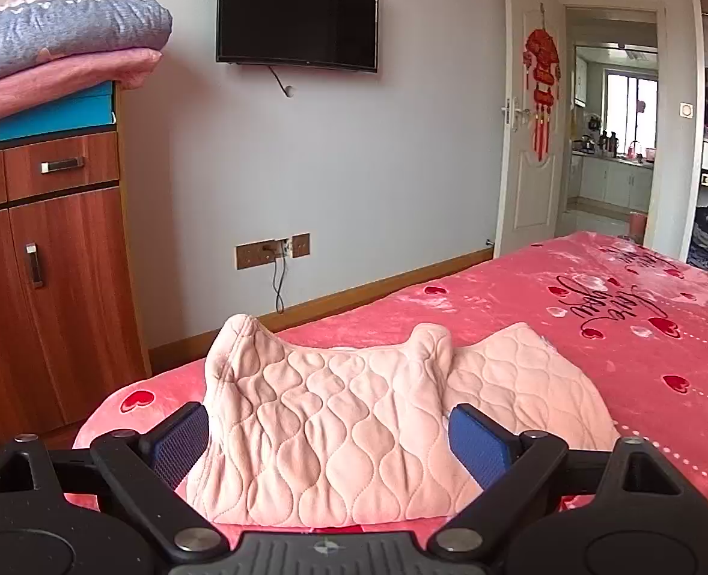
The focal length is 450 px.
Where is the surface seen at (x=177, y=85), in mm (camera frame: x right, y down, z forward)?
(-520, -609, 1172)

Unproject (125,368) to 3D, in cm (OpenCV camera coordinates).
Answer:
(-58.5, 20.4, 103.4)

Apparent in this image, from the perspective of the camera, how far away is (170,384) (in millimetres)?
533

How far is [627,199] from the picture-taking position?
463.8 centimetres

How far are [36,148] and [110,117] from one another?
18.4 centimetres

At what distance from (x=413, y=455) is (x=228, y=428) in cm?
16.2

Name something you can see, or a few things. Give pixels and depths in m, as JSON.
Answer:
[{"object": "cabinet", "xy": [14, 294], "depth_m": 0.781}, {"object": "TV", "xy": [296, 18], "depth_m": 1.276}]

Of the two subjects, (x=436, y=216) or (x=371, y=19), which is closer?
(x=371, y=19)

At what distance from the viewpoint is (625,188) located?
463.0cm

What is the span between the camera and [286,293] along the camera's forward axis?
1688 mm

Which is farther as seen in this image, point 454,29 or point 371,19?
point 454,29

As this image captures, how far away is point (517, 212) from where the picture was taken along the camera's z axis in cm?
252.5

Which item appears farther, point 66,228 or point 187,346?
point 187,346

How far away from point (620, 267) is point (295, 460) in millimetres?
1115

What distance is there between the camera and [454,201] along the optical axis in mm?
2210

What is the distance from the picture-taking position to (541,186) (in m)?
2.64

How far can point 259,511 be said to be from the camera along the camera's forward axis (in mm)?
327

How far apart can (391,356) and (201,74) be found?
114.0 centimetres
